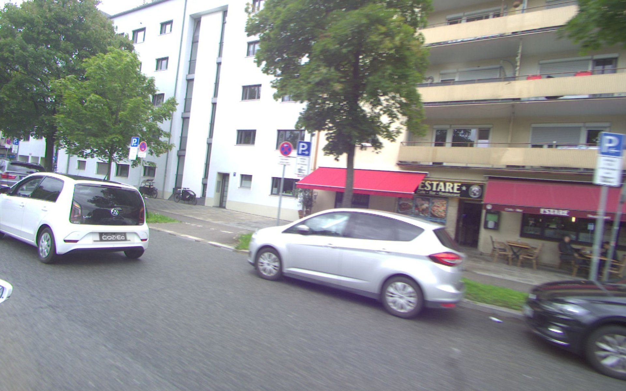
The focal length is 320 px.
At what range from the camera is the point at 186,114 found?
2487 cm

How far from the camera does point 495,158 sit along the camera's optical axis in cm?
1359

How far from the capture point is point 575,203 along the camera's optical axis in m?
10.9

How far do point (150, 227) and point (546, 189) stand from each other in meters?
13.5

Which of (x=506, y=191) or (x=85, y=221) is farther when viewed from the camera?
(x=506, y=191)

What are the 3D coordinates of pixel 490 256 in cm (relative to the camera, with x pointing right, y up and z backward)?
(754, -214, -1377)

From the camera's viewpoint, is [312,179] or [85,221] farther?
[312,179]

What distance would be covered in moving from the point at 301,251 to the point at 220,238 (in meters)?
5.74

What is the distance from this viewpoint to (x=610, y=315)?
149 inches

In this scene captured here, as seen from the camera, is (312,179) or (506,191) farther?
(312,179)

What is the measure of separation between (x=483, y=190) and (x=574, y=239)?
12.1 ft

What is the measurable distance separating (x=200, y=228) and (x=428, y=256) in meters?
9.83

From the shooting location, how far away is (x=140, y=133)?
1515 cm

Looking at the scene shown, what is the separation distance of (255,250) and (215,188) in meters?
17.0

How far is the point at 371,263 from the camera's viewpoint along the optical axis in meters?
5.34

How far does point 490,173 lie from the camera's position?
13966mm

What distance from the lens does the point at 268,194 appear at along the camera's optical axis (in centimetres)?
2006

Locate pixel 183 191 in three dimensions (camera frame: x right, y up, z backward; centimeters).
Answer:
(-926, 88, -2275)

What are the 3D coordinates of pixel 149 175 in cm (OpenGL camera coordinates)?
(-1369, 233, -2663)

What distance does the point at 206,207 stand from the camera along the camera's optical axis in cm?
2173

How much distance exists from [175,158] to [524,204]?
75.5ft

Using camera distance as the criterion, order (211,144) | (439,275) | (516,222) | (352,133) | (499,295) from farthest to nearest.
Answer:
(211,144) → (516,222) → (352,133) → (499,295) → (439,275)

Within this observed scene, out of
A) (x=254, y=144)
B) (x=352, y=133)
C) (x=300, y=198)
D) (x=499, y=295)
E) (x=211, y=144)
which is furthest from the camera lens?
(x=211, y=144)
